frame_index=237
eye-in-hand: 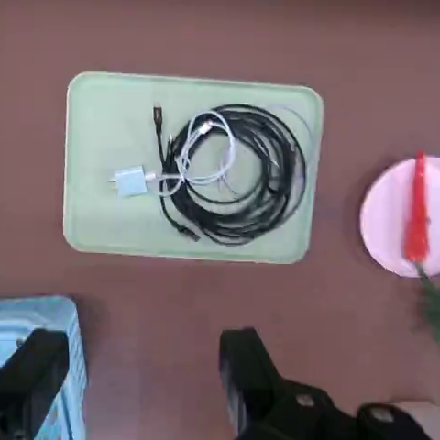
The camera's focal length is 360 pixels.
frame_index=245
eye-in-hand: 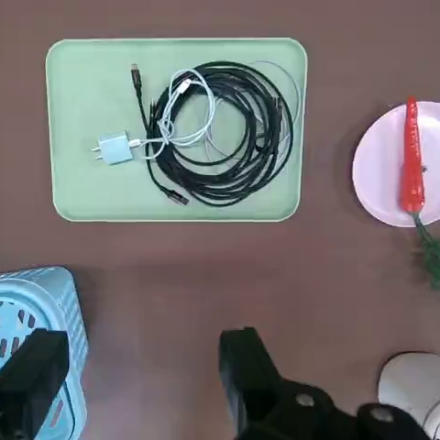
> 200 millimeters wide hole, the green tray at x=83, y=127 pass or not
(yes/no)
No.
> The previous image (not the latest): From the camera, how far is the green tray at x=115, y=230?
552 millimeters.
